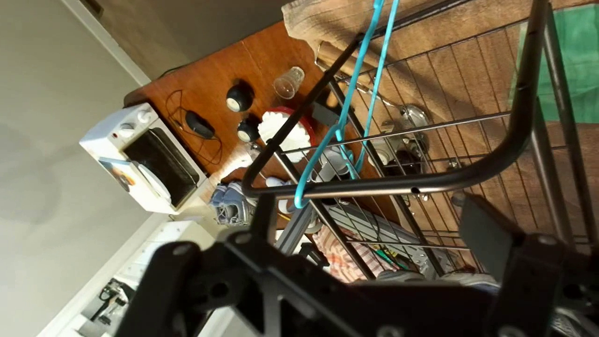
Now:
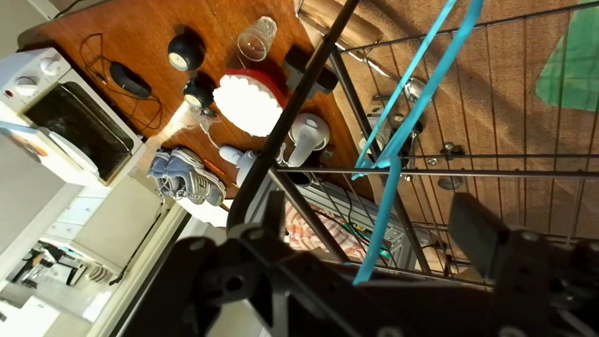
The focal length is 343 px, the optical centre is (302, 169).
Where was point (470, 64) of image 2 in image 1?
[453, 90]
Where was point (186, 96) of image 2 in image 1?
[239, 132]
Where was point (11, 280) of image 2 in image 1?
[90, 318]
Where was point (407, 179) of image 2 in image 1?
[424, 198]
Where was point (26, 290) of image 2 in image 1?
[101, 327]
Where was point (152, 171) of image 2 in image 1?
[212, 200]
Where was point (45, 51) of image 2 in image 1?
[141, 105]
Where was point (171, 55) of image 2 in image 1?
[228, 100]
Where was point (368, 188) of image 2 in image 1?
[393, 212]
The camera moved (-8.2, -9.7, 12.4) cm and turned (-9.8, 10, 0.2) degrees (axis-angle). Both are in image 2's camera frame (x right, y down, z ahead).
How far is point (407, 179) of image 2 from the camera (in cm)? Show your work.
Same point in image 1: (424, 198)
Lens distortion: small
Without the rotation = (424, 198) rotated by (9.8, -10, -0.2) degrees = (360, 139)
Disparity in x = 360 − 407 = -47 px
Pixels from centre = 360 − 302 = 58 px
Depth = (focal length × move right − pixels from centre × move ahead) / disparity = (343 × (-8.2) − 58 × 12.4) / (-47) = (-2812.6 − 719.2) / (-47) = -3531.8 / (-47) = 75.1 cm
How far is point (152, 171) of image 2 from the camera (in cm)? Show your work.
Same point in image 1: (212, 200)
Lens distortion: small
Without the rotation = (212, 200) rotated by (9.8, -10, -0.2) degrees = (144, 142)
Disparity in y = 142 − 171 = -29 px
Pixels from centre = 142 − 169 = -27 px
Depth = (focal length × move down − pixels from centre × move ahead) / disparity = (343 × (-9.7) − (-27) × 12.4) / (-29) = (-3327.1 − (-334.8)) / (-29) = -2992.3 / (-29) = 103.2 cm
